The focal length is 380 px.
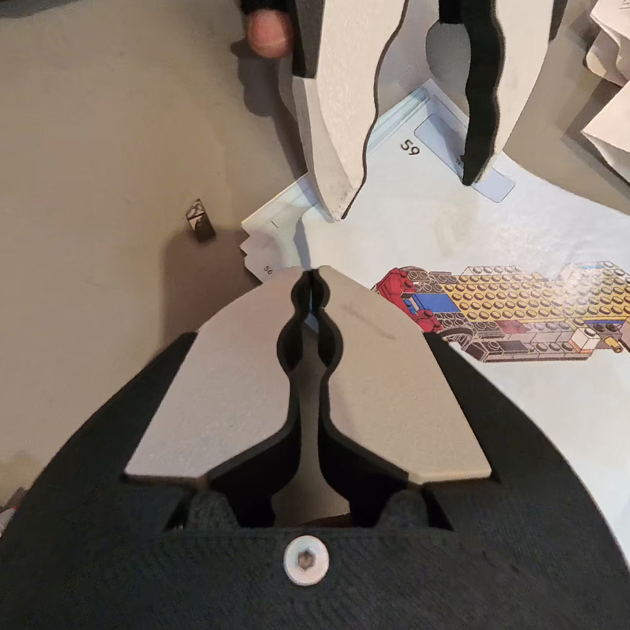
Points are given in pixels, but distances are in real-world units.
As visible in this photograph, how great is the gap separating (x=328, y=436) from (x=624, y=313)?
137 mm

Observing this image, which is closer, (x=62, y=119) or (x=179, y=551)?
(x=179, y=551)

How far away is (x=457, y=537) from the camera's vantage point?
0.054m

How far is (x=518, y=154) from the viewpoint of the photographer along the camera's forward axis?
0.627 ft

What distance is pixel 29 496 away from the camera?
6.3 centimetres

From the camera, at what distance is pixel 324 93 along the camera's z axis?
11.7 cm

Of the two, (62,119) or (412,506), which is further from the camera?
(62,119)

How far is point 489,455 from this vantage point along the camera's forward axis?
69 mm

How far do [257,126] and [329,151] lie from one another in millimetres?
61

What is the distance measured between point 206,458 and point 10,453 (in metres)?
0.113

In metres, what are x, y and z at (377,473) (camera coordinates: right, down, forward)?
(0.011, 0.027, 0.067)

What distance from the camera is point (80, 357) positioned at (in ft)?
0.476

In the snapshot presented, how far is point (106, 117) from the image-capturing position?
16.4 centimetres

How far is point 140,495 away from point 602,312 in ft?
0.536

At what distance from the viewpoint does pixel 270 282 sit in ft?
0.380

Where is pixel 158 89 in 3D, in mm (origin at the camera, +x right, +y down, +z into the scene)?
(-72, -103, 169)

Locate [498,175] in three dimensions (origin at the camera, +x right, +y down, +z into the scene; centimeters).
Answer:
(8.9, -6.8, 18.2)

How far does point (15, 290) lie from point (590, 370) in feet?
0.704

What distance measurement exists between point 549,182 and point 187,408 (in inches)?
7.73

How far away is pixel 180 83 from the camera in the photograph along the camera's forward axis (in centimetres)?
17.2
